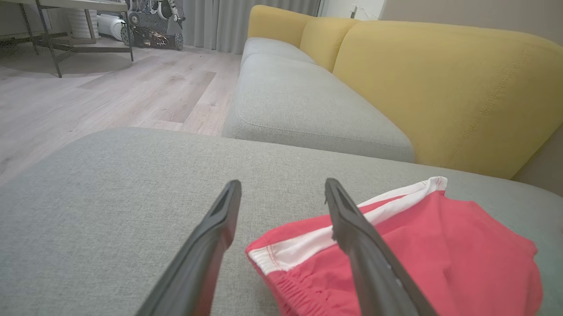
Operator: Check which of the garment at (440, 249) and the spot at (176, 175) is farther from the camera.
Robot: The spot at (176, 175) is the more distant one.
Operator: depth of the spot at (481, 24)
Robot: It's roughly 0.818 m from the lens.
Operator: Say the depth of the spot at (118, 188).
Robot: Around 0.232 m.
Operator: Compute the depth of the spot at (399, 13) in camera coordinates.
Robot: Somewhere near 1.335 m.
